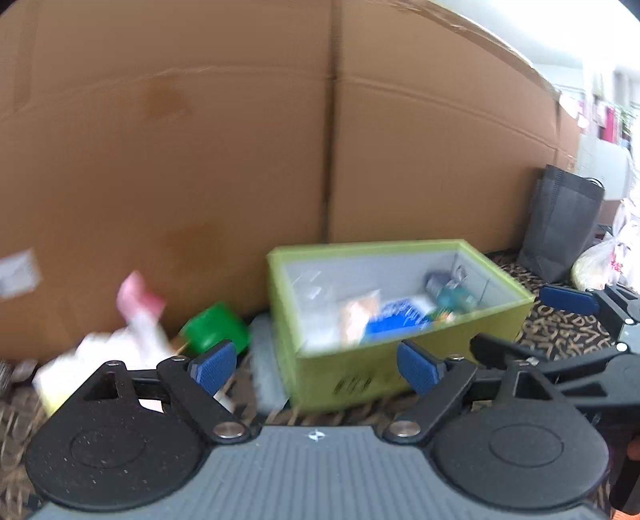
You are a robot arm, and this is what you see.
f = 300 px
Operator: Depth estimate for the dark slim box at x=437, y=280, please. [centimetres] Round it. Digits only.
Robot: 41
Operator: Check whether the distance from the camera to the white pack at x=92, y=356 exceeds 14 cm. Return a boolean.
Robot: true
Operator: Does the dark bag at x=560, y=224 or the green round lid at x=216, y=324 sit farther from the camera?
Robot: dark bag
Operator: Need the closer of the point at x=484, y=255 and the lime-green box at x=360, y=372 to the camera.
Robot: lime-green box at x=360, y=372
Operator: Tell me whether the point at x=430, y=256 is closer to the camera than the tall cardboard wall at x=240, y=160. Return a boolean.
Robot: false
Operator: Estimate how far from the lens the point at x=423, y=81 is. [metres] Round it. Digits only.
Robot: 0.31
